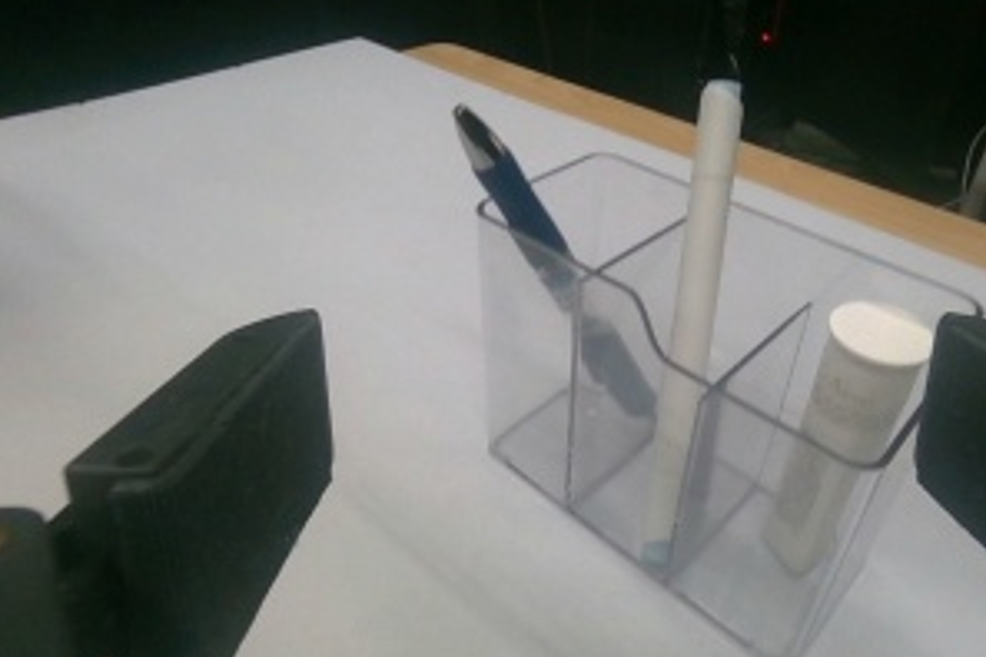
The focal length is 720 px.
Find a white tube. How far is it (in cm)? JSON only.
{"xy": [722, 111], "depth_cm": 20.5}
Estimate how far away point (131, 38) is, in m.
0.919
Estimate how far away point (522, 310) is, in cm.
21.4
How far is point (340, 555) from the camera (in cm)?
23.1
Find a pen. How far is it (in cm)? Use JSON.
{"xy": [499, 170], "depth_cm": 20.3}
